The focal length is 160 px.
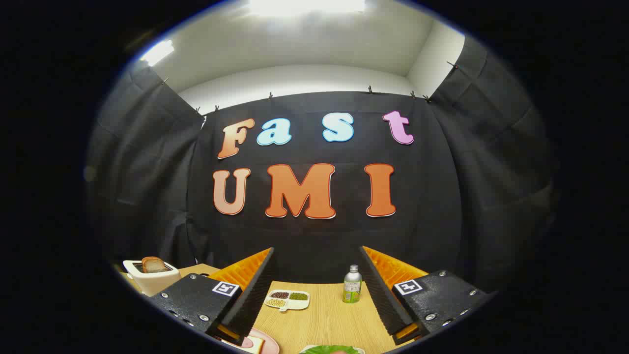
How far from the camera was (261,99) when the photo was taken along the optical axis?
50.19 inches

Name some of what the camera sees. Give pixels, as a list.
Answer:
- white toaster (150,280)

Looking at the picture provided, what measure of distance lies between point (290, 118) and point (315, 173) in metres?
0.53

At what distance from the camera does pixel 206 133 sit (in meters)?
1.10

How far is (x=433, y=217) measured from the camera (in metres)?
0.69

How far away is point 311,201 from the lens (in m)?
0.79

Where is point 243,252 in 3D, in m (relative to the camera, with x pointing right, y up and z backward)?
(-0.427, -0.446, -0.750)

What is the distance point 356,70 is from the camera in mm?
1563

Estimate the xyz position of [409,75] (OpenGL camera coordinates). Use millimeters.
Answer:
(1360, 1870, -1609)

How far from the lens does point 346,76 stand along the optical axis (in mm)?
1480

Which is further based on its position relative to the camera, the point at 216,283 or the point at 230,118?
the point at 230,118

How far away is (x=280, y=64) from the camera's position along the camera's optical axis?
158.6cm

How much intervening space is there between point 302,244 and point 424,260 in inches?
25.92

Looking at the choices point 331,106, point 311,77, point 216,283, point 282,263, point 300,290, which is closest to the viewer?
point 216,283

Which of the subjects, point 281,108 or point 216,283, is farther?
point 281,108

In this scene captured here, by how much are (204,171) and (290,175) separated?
69.7 cm

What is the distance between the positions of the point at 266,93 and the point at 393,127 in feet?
4.15

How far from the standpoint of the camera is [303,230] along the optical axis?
29.63 inches
